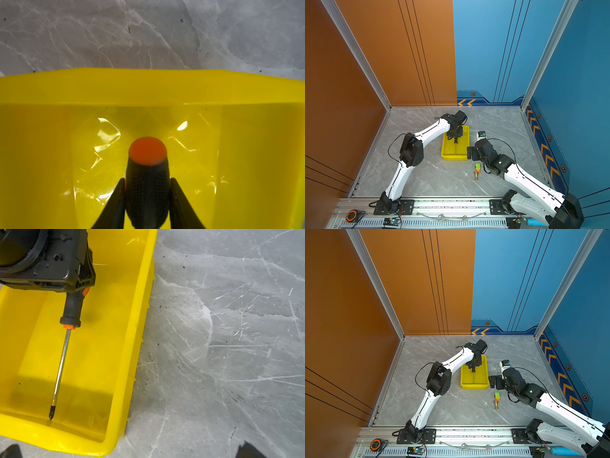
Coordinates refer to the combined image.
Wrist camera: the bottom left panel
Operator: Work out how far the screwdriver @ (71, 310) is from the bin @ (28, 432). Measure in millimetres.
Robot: 117
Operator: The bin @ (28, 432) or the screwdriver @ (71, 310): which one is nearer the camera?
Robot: bin
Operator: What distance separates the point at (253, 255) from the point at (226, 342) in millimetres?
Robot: 132
